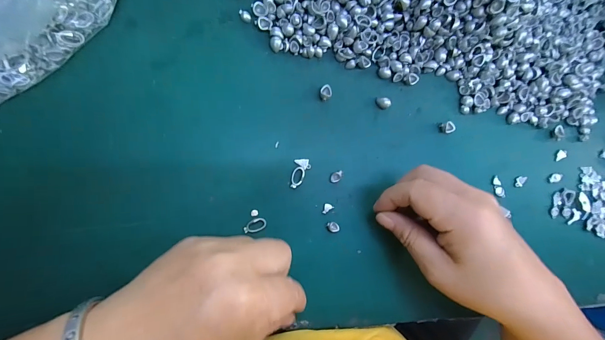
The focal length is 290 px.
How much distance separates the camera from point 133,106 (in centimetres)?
23.0

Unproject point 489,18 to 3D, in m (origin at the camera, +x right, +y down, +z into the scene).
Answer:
(0.162, -0.131, 0.253)

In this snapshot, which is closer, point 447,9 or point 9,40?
point 9,40

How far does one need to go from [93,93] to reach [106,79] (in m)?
0.014

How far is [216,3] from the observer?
24.1 cm

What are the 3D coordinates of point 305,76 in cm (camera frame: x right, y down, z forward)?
(0.2, -7.9, 25.0)

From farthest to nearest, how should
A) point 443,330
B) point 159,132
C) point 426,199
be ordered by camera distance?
1. point 443,330
2. point 159,132
3. point 426,199

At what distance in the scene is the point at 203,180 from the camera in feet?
0.770

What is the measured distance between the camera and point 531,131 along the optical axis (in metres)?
0.281

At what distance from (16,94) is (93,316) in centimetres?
17.5

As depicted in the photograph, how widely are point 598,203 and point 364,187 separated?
0.773 ft

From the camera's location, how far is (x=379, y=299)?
0.824ft

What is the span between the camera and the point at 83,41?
22.0 cm

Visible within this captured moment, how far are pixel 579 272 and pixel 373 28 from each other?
0.302 meters

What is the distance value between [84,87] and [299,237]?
0.663 ft

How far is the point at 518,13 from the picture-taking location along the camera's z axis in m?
0.255

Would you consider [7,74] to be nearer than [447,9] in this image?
Yes

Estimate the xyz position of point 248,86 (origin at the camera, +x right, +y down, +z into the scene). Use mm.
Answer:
(-45, -68, 241)

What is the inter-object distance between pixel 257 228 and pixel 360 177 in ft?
0.317

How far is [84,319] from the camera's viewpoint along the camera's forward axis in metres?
0.142

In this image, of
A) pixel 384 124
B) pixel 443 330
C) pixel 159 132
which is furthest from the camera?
pixel 443 330

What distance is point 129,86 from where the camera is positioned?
22.9 cm

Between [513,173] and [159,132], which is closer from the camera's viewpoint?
[159,132]
